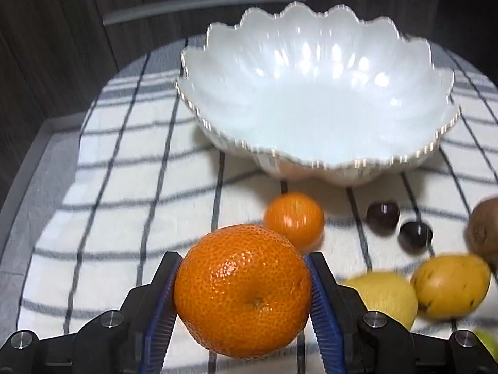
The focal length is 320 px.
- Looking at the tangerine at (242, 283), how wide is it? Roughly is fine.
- 4 centimeters
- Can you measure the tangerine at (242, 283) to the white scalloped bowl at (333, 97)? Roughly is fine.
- 31 centimeters
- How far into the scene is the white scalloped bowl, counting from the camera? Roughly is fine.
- 35 centimeters
